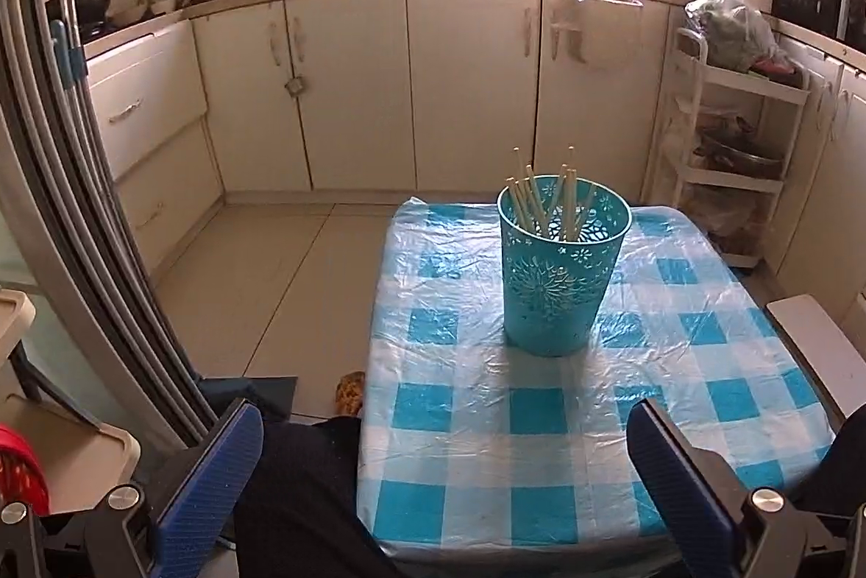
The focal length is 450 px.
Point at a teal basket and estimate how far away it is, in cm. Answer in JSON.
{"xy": [553, 283], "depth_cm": 41.1}
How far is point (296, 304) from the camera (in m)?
1.189
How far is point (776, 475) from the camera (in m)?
0.320
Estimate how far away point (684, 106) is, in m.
1.031
